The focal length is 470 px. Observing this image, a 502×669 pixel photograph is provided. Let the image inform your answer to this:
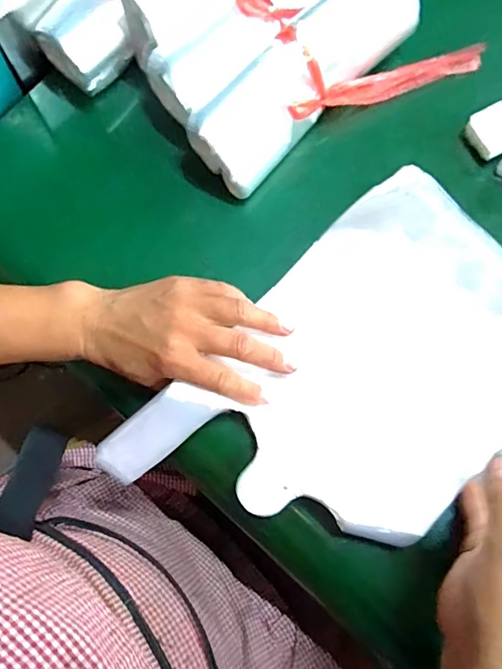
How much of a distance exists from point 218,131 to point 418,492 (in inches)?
11.93

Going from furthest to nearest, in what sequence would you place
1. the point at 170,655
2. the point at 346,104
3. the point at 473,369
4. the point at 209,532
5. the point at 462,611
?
1. the point at 209,532
2. the point at 346,104
3. the point at 473,369
4. the point at 170,655
5. the point at 462,611

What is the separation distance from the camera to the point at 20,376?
40.73 inches

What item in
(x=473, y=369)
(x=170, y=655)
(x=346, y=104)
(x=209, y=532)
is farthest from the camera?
(x=209, y=532)

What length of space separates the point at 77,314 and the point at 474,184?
1.076ft

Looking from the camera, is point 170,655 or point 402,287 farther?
point 402,287

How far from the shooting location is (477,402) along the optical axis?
0.34 meters

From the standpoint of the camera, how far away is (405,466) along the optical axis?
33.0 cm

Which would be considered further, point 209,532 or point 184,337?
point 209,532

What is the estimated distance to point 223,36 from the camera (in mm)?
404

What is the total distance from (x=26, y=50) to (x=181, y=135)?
14.5 cm

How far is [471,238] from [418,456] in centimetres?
15.9

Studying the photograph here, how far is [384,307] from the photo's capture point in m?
0.37

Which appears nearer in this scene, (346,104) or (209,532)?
(346,104)

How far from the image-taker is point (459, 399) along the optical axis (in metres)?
0.34

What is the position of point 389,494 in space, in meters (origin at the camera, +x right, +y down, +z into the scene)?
(0.099, 0.116, 0.317)

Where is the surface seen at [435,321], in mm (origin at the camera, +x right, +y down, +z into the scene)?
(139, -5, 360)

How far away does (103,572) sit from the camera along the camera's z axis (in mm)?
313

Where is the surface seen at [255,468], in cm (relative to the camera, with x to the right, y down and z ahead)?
(0.3, 9.7, 31.5)

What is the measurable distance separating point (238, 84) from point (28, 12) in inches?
7.42

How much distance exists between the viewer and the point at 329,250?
367 millimetres

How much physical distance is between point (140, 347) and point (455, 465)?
23.6 cm

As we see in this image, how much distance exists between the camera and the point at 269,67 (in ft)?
1.25
